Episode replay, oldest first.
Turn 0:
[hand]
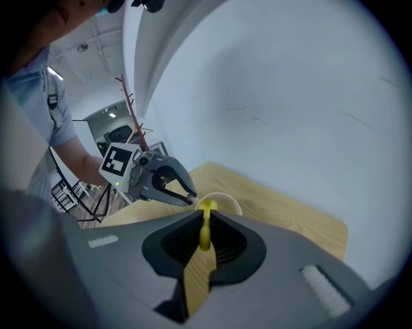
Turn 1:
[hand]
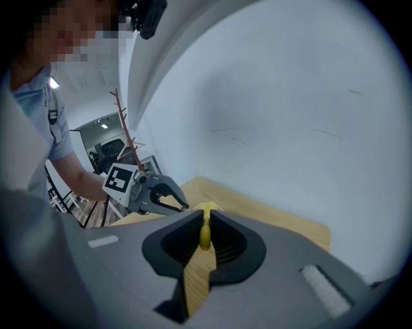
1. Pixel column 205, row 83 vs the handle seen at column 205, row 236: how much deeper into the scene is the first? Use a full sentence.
With the handle seen at column 205, row 236 set to zero depth, pixel column 205, row 83 sits at 0.183 metres.
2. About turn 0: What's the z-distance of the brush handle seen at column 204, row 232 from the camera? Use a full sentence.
Along the camera's viewing axis, the brush handle seen at column 204, row 232 is 0.089 metres out.
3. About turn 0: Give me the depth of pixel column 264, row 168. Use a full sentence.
From where the picture was taken, pixel column 264, row 168 is about 0.281 metres away.
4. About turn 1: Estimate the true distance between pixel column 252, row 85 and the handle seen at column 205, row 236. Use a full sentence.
Pixel column 252, row 85 and the handle seen at column 205, row 236 sit about 0.299 metres from each other.
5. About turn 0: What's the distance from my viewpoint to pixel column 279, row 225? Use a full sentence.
Pixel column 279, row 225 appears at a camera distance of 0.175 metres.
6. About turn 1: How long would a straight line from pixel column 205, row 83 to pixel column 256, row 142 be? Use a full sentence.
The distance of pixel column 205, row 83 from pixel column 256, row 142 is about 0.249 metres.
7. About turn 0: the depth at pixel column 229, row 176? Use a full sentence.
The scene depth at pixel column 229, row 176 is 0.378 metres.
